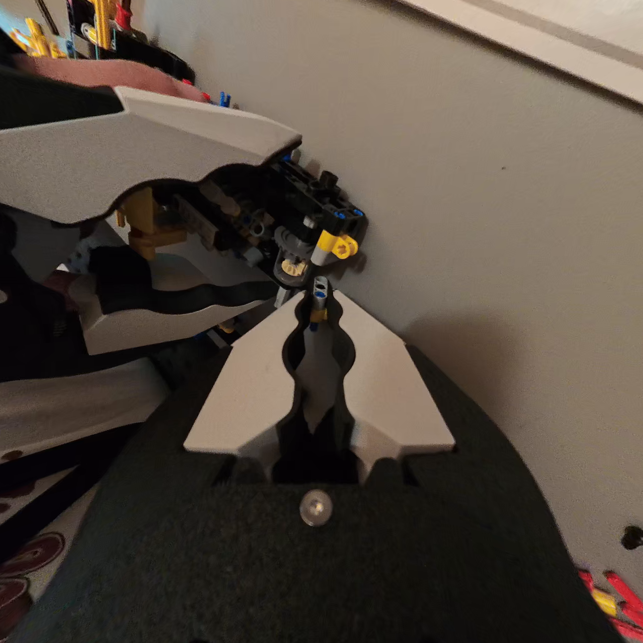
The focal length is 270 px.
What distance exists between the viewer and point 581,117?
0.263 ft

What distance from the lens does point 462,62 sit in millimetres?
91

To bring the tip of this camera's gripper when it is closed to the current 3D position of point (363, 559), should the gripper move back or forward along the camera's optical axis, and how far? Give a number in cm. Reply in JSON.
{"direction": "back", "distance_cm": 10.9}

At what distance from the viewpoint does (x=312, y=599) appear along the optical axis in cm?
4.0

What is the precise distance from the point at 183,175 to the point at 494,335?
0.135m

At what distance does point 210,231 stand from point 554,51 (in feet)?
0.444

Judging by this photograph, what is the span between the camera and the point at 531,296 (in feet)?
0.337

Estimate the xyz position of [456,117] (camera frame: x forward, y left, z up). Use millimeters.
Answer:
(97, -48, 73)

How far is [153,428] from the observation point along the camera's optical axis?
68 mm

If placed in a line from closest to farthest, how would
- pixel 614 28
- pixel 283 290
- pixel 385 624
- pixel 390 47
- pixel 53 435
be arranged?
pixel 385 624
pixel 614 28
pixel 390 47
pixel 283 290
pixel 53 435

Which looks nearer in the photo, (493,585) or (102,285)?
(493,585)

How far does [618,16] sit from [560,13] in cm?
1.3

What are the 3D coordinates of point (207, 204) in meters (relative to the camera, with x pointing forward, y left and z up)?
(0.134, 0.056, 0.058)

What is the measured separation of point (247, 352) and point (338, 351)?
1.43 inches

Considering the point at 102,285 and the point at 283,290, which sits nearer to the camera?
the point at 102,285

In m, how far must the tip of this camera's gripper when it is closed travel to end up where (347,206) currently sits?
0.050

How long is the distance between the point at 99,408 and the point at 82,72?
0.728 ft

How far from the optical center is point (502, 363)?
0.117 m

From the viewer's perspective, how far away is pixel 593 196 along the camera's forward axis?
0.084 metres

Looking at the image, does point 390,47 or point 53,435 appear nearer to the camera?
point 390,47

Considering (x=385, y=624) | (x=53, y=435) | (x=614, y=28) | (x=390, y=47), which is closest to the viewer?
(x=385, y=624)

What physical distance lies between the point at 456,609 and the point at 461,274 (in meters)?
0.105

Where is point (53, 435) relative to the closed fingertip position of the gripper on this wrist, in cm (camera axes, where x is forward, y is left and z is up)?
(3.2, 18.3, -9.3)

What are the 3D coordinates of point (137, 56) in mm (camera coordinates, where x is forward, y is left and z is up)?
(148, 101, 145)

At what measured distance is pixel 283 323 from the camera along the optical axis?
106 mm

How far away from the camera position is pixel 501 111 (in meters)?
0.089

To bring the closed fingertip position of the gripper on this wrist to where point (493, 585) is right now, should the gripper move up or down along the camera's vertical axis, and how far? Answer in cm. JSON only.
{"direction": "down", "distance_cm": 5.5}
